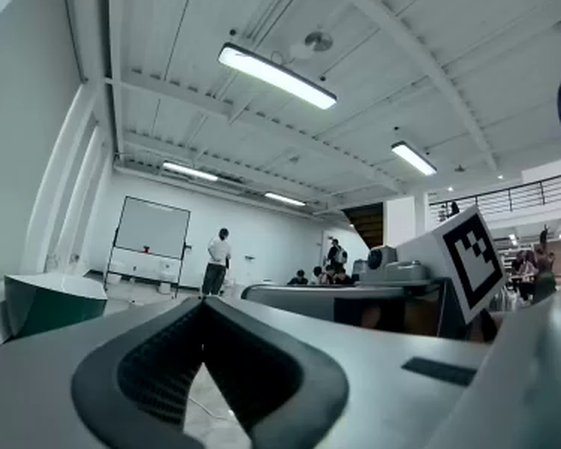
the point at (240,274) depth: 17 ft
depth order the point at (89,66) vs the point at (368,80) - farther: the point at (368,80)
the point at (77,26) distance from viewpoint: 3 ft
depth of the point at (392,135): 11 ft
closer to camera (the point at (156,222) vs the point at (78,35)): the point at (78,35)
real distance the point at (156,222) to the point at (240,274): 8 ft
